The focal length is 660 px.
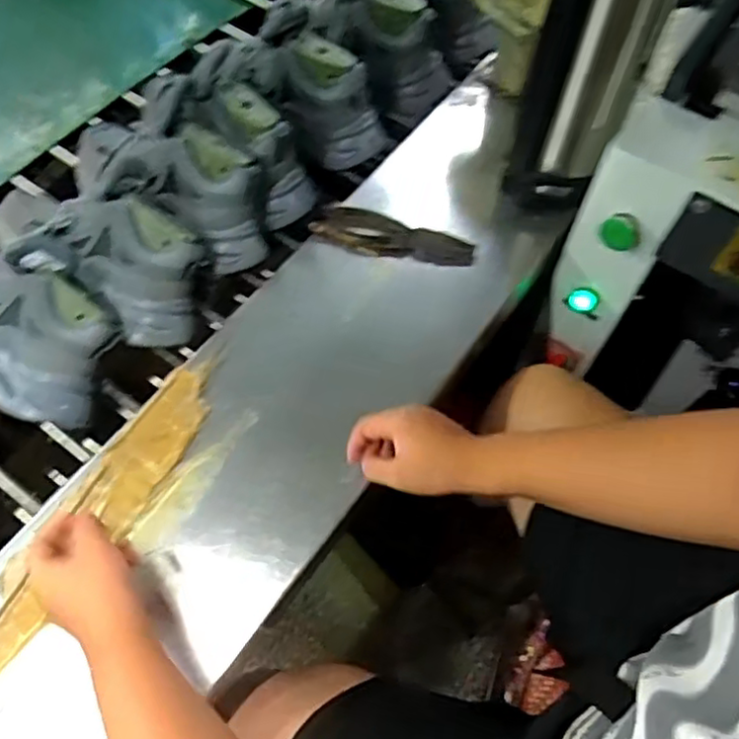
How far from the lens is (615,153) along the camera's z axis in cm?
67.4

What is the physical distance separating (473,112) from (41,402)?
71.2 centimetres

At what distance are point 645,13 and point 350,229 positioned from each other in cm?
36.3

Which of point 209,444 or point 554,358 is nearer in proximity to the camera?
point 209,444

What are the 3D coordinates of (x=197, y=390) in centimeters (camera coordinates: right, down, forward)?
(-18.7, 2.4, 69.8)

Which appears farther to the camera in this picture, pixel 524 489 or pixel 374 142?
pixel 374 142

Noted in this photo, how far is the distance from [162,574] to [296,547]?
0.128 m

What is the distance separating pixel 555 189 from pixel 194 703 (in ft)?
2.227

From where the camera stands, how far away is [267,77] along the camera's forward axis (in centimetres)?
86.0

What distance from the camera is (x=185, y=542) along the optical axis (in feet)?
2.001

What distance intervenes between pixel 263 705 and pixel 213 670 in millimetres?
57

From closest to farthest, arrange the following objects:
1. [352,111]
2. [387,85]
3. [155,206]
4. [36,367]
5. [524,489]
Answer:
[524,489] < [36,367] < [155,206] < [352,111] < [387,85]

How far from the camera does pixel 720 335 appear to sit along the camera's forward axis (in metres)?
1.072

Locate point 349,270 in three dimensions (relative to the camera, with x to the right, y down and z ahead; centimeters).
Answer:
(-2.6, -11.8, 79.1)

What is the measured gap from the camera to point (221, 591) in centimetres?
61.1

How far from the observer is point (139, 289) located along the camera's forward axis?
72.1 centimetres

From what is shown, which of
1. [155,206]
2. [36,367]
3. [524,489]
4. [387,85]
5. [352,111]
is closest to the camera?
[524,489]

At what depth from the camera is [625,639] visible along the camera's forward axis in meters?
0.556

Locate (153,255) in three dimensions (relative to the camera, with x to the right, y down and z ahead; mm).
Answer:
(-240, -125, 716)

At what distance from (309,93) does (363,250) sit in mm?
231

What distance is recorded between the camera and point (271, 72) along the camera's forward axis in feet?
2.785

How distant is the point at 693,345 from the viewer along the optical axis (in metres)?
1.037

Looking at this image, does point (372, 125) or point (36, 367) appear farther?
point (372, 125)
